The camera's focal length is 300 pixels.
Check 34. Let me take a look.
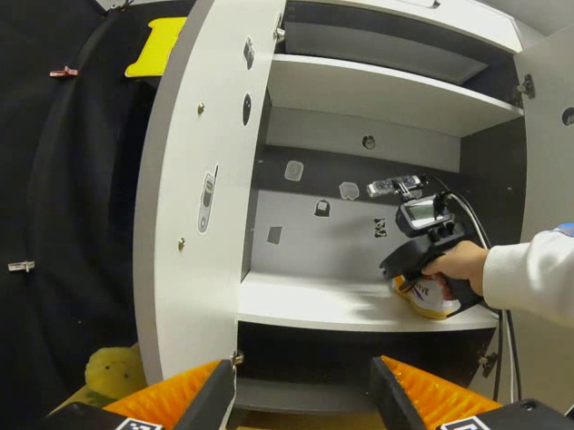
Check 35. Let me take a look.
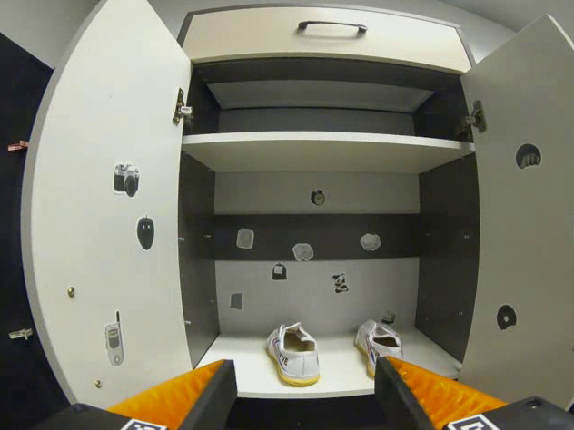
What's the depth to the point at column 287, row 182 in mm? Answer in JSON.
{"value_mm": 662}

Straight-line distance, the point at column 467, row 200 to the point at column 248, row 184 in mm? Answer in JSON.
{"value_mm": 465}

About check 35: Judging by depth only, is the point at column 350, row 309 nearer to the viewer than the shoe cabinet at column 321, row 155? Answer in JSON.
{"value": false}

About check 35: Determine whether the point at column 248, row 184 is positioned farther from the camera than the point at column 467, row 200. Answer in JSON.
{"value": true}

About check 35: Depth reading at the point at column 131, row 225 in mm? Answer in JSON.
{"value_mm": 270}

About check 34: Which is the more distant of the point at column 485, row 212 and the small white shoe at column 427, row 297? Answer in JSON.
{"value": "point at column 485, row 212"}

